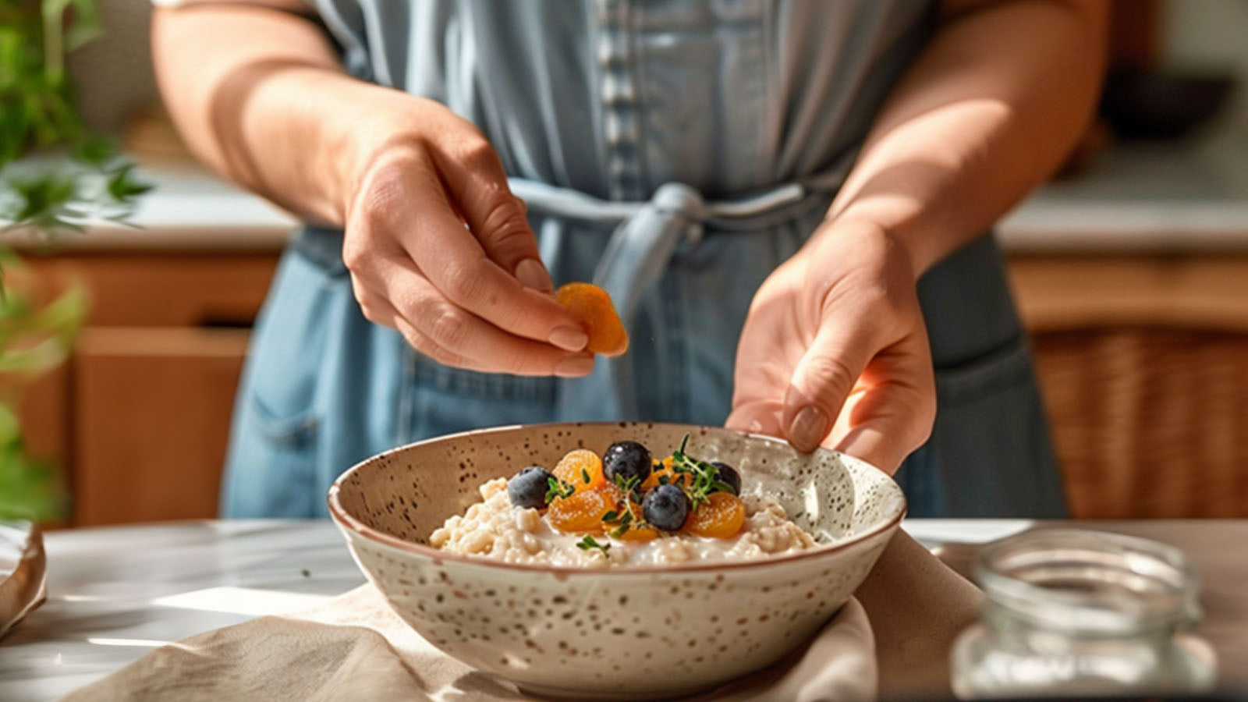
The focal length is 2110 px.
> If you measured the bowl rim at (x=577, y=572) with a tape, what would you get along its longest side, in inches? Digits only.
7
> how long is the speckled ceramic bowl at (x=609, y=604)
Report lengths in inches. Digits only.
6
